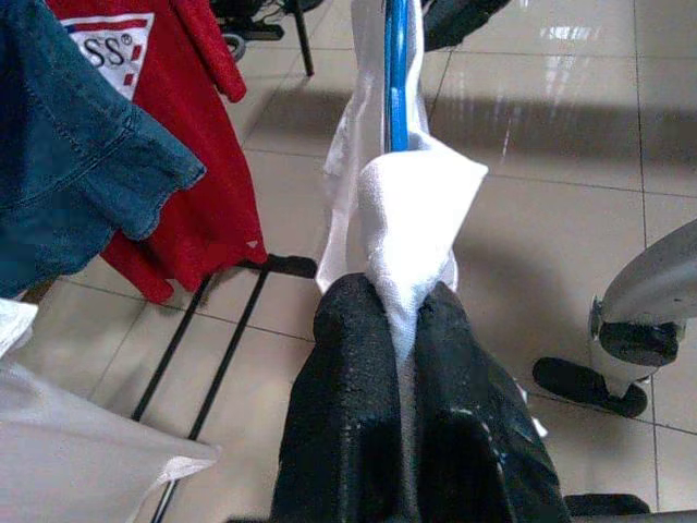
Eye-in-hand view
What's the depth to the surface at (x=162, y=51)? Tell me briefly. From where the picture was taken, the surface at (x=162, y=51) is about 65.0 centimetres away.
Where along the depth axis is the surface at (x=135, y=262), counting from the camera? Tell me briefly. From where the picture was taken, the surface at (x=135, y=262) is about 89.4 centimetres away.
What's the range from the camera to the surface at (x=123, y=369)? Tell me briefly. The camera sees the surface at (x=123, y=369) at a depth of 101.7 centimetres.
